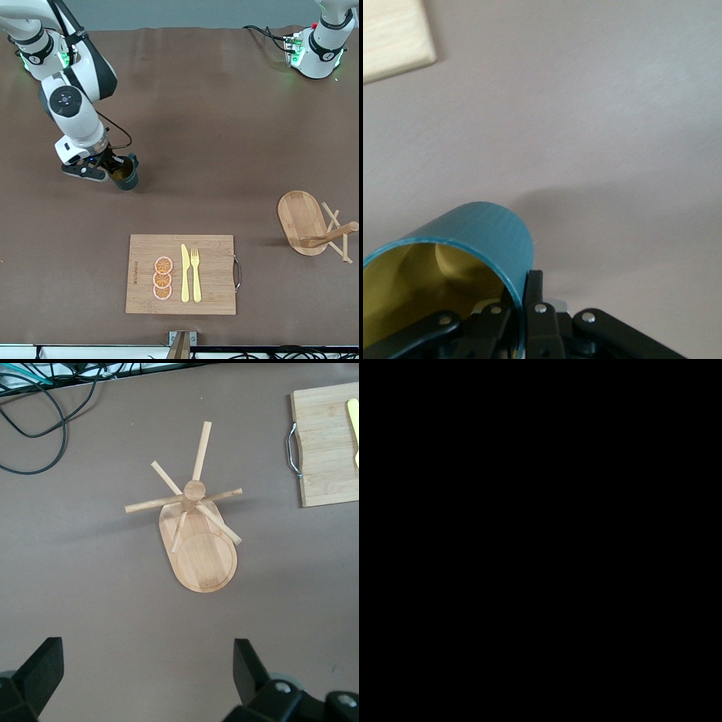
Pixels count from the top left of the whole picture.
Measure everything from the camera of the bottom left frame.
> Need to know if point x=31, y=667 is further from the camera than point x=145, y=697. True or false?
false
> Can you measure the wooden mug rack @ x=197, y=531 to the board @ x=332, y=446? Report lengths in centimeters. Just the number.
32.8
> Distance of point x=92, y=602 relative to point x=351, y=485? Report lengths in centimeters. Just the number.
60.1
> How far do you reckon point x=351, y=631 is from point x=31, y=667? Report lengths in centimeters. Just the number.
69.8
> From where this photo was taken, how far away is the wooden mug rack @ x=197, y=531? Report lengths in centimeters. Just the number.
61.5
